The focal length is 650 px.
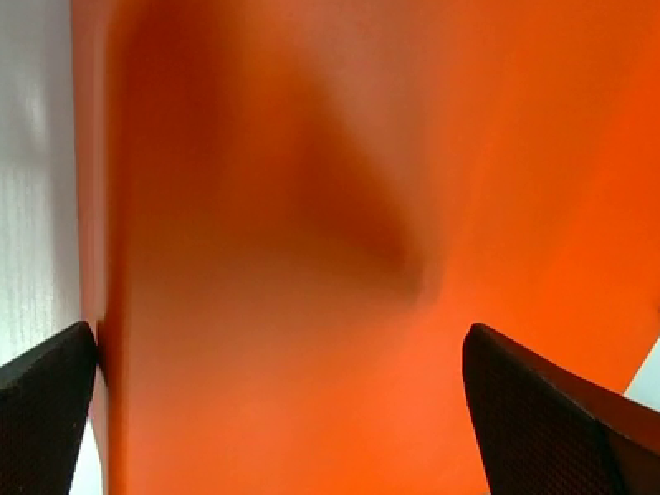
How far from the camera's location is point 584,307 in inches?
7.39

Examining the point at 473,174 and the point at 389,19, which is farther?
the point at 473,174

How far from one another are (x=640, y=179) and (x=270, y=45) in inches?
4.25

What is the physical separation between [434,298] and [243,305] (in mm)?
48

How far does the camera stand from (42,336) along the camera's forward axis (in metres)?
0.198

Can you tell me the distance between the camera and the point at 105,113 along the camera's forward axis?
104mm

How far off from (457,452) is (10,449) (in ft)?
0.473

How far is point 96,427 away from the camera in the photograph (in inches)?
6.58

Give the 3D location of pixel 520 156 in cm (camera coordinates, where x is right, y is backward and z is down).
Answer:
(4.1, -14.2, -1.9)

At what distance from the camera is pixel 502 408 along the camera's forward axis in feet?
0.407

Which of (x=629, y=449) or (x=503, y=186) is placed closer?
(x=629, y=449)

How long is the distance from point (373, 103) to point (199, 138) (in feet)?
0.105

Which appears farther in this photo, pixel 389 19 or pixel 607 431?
pixel 389 19

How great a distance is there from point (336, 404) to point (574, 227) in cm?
7.5

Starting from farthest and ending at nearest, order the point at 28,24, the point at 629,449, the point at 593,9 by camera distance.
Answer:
the point at 28,24 > the point at 593,9 > the point at 629,449

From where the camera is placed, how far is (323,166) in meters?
0.121

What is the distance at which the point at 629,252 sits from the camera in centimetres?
18.2

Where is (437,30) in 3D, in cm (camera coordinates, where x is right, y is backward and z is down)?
(1.9, -11.5, -3.8)

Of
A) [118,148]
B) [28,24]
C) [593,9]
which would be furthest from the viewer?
[28,24]

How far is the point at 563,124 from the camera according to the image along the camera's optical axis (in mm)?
143

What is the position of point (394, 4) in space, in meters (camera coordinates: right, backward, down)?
(0.010, -0.108, -0.040)

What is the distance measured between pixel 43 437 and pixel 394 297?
0.261ft

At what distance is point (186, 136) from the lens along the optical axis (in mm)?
106
